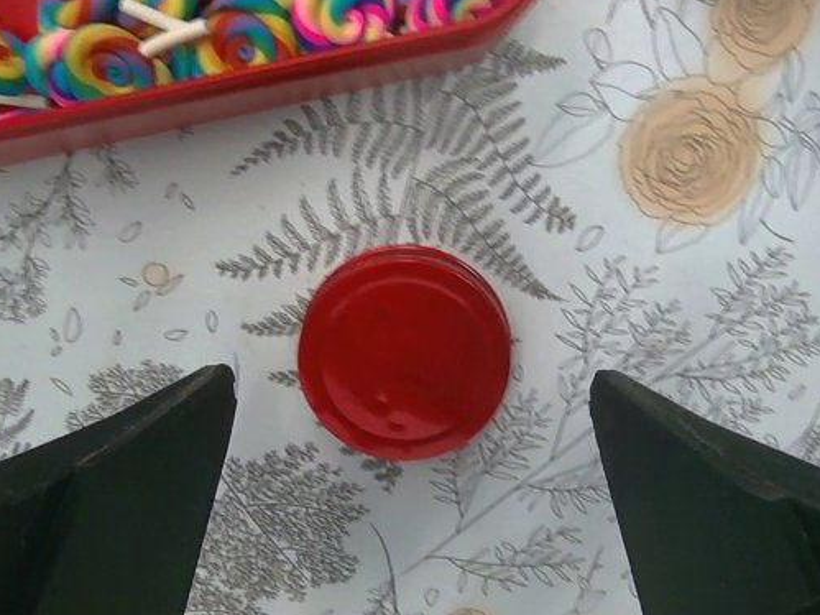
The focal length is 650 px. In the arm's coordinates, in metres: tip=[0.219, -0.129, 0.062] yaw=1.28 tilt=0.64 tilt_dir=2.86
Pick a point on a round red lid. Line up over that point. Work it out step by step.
Round red lid: at (401, 351)
Spot straight below the gripper: (413, 340)
Offset right in the image ≈ -0.003 m
Offset up in the image ≈ -0.004 m
Image right, in the arm's axes = (cos(yaw), sin(yaw)) = (cos(1.28), sin(1.28)) = (0.287, 0.958)
Image up, in the arm's axes = (-sin(yaw), cos(yaw)) = (-0.958, 0.287)
Move = offset right · image right + offset up · image up = -0.003 · (0.287, 0.958) + (-0.004) · (-0.958, 0.287) = (0.003, -0.004) m
Target = tip + move = (0.219, -0.129) + (0.003, -0.004) = (0.222, -0.133) m
Distance to move = √(0.003² + (-0.004)²) = 0.005 m
Lined up before moving (within 0.02 m)? 0.005 < 0.02, so yes
